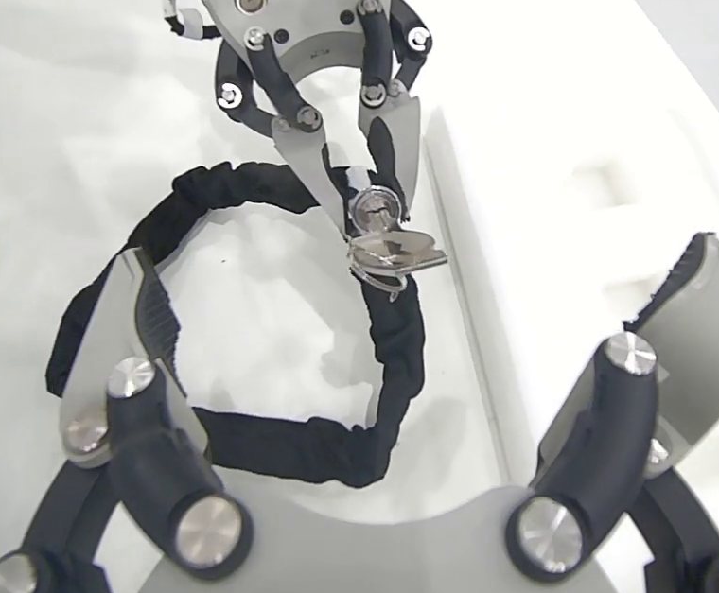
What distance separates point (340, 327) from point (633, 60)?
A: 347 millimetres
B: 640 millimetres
A
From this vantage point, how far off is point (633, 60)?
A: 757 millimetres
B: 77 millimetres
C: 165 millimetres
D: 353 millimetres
D
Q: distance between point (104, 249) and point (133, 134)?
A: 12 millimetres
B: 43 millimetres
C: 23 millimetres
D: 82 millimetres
D
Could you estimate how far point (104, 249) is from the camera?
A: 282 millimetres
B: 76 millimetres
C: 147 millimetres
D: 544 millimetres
A
